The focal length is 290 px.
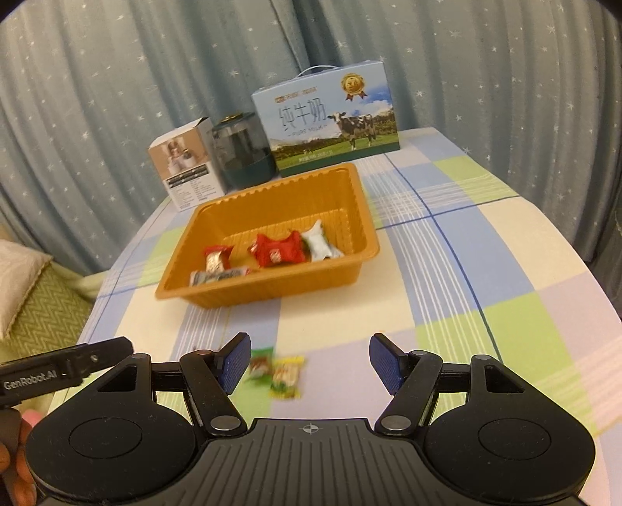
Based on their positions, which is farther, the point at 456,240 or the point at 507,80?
the point at 507,80

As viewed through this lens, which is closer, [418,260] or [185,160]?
[418,260]

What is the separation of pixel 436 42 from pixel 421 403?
2.848ft

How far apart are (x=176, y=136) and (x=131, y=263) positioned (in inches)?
11.65

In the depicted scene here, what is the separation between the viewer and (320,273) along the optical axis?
1.010 feet

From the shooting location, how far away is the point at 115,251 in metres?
1.053

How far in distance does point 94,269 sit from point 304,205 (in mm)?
1205

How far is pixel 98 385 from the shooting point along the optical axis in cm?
6.0

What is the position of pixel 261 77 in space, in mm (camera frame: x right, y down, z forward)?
(-122, -472, 599)

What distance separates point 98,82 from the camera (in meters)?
0.579

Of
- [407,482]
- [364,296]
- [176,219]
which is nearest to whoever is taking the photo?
[407,482]

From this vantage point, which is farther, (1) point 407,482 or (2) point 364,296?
(2) point 364,296

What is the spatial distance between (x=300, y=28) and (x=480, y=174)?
55.7 cm

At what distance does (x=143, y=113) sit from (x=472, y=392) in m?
0.970

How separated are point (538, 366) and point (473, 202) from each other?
0.269m

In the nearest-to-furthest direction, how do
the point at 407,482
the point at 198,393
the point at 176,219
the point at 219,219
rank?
the point at 407,482
the point at 198,393
the point at 219,219
the point at 176,219

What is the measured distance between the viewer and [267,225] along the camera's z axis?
18.66 inches

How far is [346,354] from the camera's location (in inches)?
10.81

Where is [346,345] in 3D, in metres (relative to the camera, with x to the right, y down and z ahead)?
(0.036, 0.076, 0.282)

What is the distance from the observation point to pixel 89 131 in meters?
0.675

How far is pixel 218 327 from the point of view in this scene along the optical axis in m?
0.346

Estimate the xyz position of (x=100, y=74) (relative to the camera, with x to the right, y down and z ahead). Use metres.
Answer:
(-0.651, -0.600, 0.560)

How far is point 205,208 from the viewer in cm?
46.2
